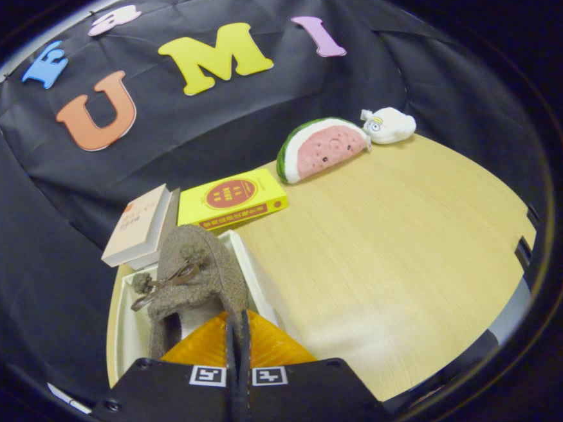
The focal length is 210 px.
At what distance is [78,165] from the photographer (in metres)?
0.483

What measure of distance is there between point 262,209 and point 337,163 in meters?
0.311

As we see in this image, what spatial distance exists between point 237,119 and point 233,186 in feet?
1.118

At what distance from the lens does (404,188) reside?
441 millimetres

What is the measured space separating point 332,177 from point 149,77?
727mm

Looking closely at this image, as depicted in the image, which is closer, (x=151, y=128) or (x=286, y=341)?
(x=286, y=341)

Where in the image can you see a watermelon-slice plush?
[323,147]

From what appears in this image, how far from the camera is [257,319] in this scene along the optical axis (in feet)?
0.396

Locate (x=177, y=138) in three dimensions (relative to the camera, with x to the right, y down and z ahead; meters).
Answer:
(-0.356, -0.304, 0.630)

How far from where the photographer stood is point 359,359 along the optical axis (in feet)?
0.616

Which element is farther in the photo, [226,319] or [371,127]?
[371,127]

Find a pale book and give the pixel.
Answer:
(139, 227)

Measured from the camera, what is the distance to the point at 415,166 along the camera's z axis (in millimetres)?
504

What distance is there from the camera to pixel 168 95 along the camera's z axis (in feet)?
1.734

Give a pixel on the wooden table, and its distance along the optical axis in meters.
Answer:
(394, 255), 0.314 meters

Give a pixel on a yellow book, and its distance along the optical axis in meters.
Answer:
(233, 197), 0.488 meters

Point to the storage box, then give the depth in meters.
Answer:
(253, 275), 0.207 meters

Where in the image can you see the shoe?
(197,278)

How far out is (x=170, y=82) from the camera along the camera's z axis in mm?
501

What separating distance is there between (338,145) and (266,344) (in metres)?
0.551

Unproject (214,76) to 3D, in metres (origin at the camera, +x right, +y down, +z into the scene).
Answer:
(-0.204, -0.549, 0.551)

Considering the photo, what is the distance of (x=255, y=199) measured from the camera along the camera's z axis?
473 millimetres

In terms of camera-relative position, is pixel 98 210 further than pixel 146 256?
Yes
